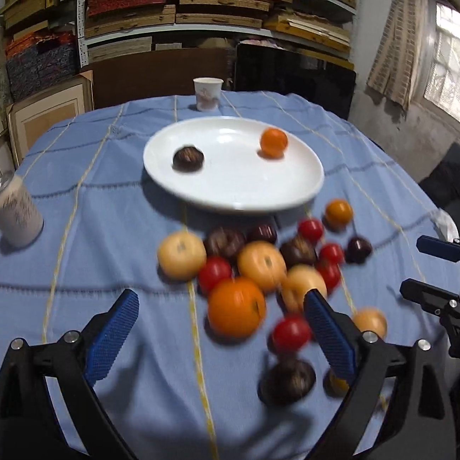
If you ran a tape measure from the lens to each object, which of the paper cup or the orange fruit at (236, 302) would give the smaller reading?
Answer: The orange fruit
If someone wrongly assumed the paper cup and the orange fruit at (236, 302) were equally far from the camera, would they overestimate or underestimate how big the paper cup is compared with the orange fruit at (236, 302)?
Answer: Underestimate
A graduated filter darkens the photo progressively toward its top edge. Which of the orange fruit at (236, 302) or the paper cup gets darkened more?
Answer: The paper cup
